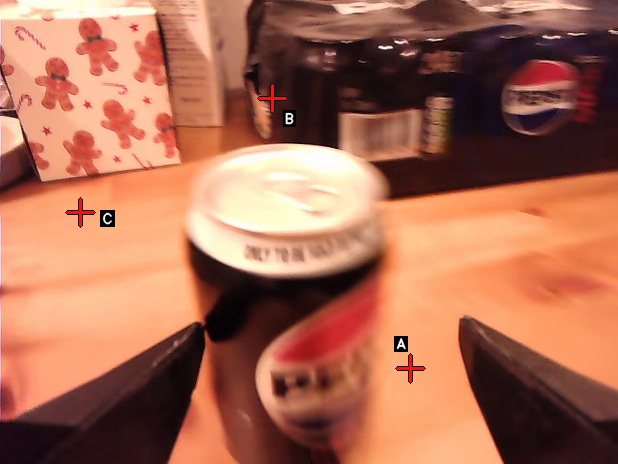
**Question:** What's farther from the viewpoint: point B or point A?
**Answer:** point B

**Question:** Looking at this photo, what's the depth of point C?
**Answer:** 33.3 cm

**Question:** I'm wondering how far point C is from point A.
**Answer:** 26.7 cm

